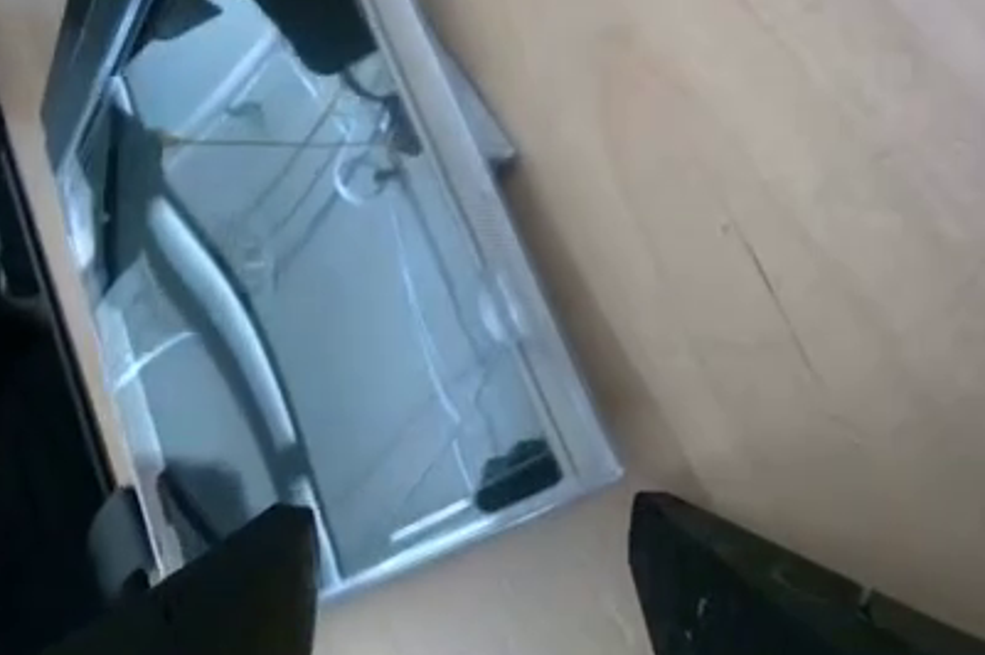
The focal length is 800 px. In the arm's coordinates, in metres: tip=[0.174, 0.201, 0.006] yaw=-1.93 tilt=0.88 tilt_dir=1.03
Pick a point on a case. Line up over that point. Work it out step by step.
Case: at (560, 471)
Going straight down, the gripper lands at: (542, 502)
Error right in the image ~ 0.003 m
Error up in the image ~ 0.006 m
Image right, in the arm's axes = (cos(yaw), sin(yaw)) = (cos(-1.93), sin(-1.93)) = (-0.352, -0.936)
Image up, in the arm's axes = (-sin(yaw), cos(yaw)) = (0.936, -0.352)
Move = error right * image right + error up * image up = 0.003 * (-0.352, -0.936) + 0.006 * (0.936, -0.352) = (0.005, -0.005) m
New position = tip + move = (0.174, 0.201) + (0.005, -0.005) = (0.179, 0.196) m
Distance to move = sqrt(0.005**2 + (-0.005)**2) = 0.007 m
Lined up before moving (within 0.02 m)? 0.007 < 0.02, so yes
